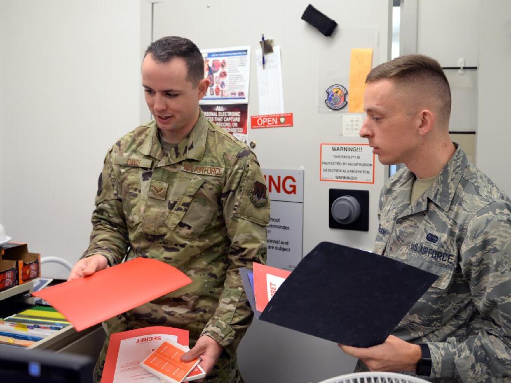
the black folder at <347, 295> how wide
About 0.20m.
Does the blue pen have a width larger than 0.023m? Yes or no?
No.
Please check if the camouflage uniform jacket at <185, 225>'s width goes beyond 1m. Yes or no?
No.
